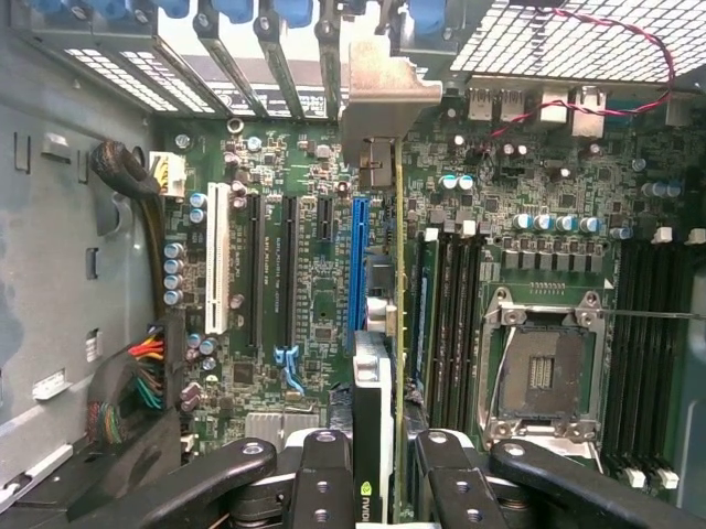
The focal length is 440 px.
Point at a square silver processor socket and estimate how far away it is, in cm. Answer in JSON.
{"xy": [547, 368], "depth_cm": 26.5}
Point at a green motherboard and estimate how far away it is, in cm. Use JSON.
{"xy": [298, 330], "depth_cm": 26.2}
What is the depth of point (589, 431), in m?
0.27
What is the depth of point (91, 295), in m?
0.20
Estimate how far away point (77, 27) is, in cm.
14.2
